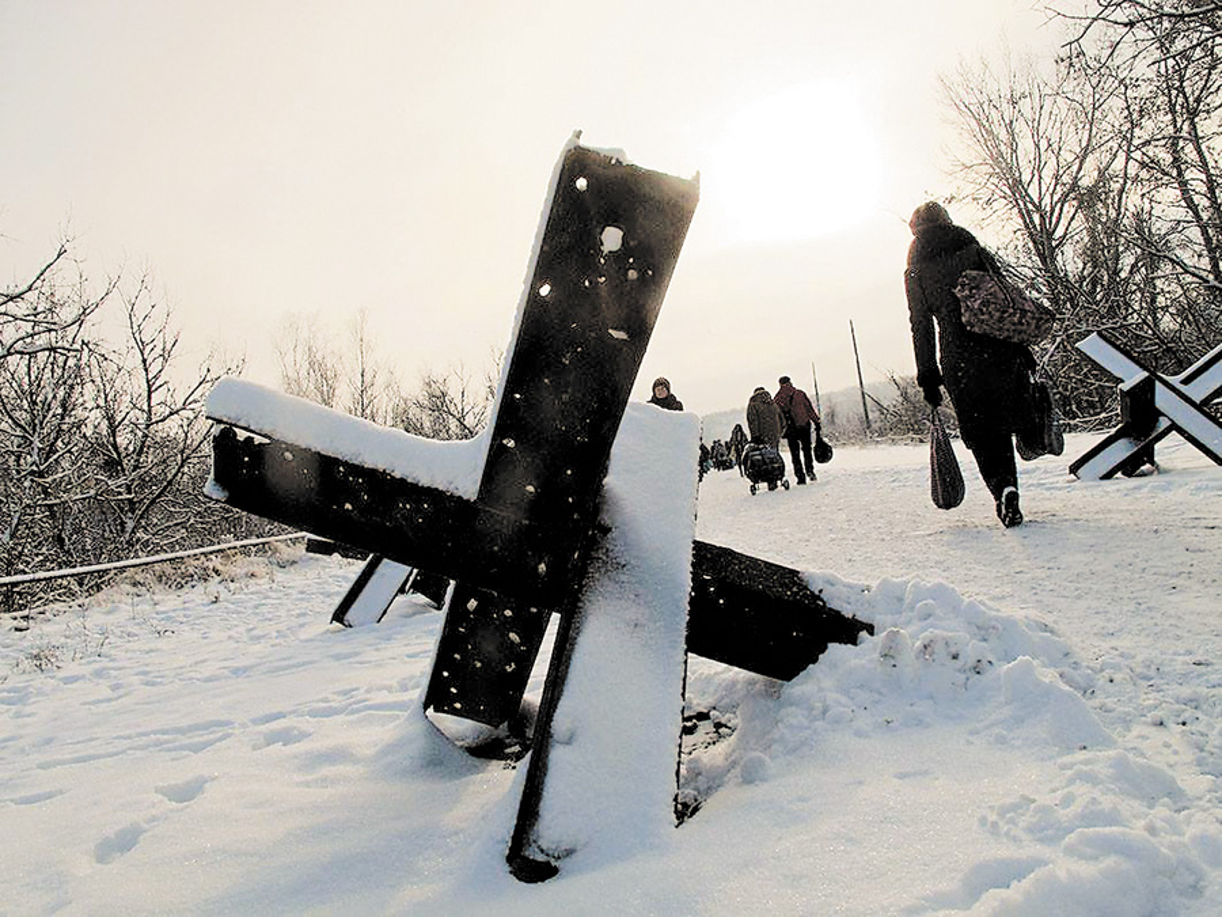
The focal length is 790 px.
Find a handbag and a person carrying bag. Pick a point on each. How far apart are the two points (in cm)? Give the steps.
Handbag: pixel (1001, 309), depth ≈ 390.8 cm
Person carrying bag: pixel (967, 353), depth ≈ 411.0 cm
Gap across the image ≈ 20.9 cm
Depth gap = 411.0 − 390.8 = 20.2 cm
Straight-line distance = √(gap across the image² + depth gap²) = √(20.9² + 20.2²) = 29.1 cm
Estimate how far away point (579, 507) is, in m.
1.717
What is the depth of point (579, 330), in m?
1.643
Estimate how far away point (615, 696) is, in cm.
164.7
